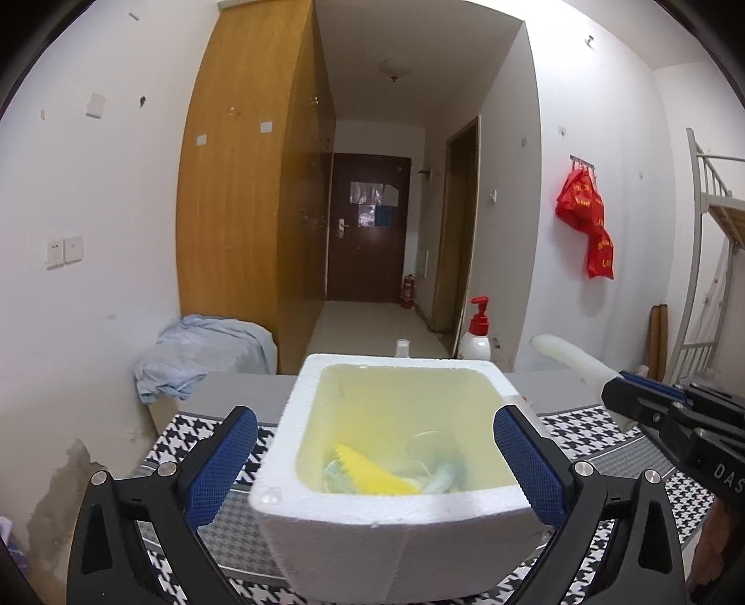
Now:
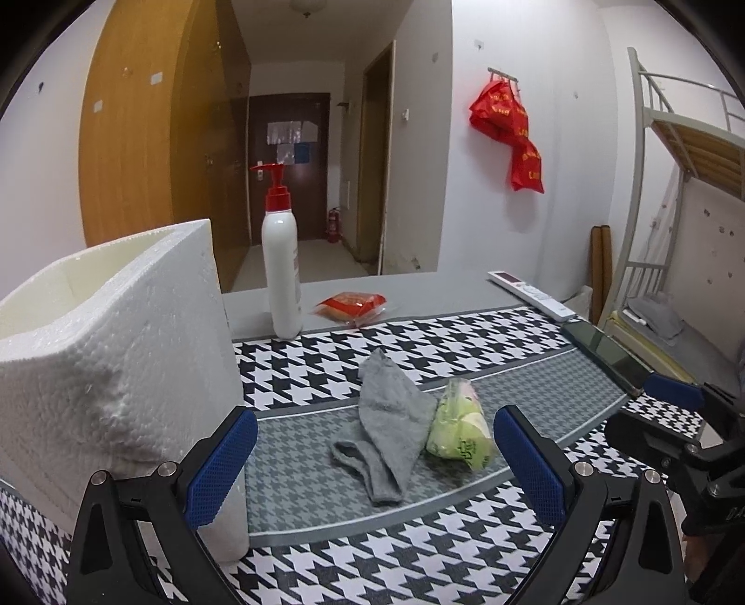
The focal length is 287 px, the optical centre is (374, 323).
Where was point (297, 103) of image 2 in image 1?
[379, 165]
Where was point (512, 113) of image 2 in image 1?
[592, 204]
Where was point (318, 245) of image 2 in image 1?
[392, 309]
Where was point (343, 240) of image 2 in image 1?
[417, 307]
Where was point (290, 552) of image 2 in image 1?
[514, 568]
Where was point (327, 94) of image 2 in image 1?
[408, 159]
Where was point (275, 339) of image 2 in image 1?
hidden
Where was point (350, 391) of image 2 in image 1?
hidden
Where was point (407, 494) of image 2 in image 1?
hidden
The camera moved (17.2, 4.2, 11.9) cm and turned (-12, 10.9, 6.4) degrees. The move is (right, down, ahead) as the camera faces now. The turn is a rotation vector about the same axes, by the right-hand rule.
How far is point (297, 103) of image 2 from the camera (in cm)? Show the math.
In image 1: (379, 165)
Lens distortion: too large to triangulate
Depth by eye: about 272.8 cm
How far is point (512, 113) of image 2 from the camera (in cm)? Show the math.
In image 1: (592, 204)
Lens distortion: too large to triangulate
Depth by eye: about 95.4 cm
